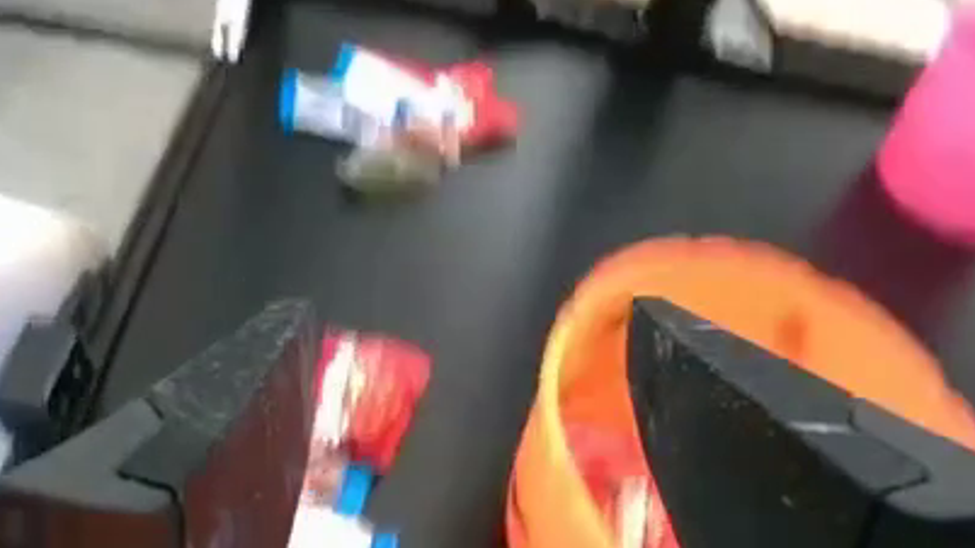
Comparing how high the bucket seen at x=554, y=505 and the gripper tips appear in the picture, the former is lower.
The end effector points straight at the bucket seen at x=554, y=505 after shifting 4.7 centimetres right and 15.1 centimetres down.
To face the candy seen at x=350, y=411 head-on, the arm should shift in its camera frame down.
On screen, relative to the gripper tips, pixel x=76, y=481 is lower.
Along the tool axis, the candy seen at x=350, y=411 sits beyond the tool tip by 24.4 centimetres.
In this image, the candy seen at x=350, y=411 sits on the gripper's left.
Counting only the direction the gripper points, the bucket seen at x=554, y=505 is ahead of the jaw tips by 14.2 centimetres.
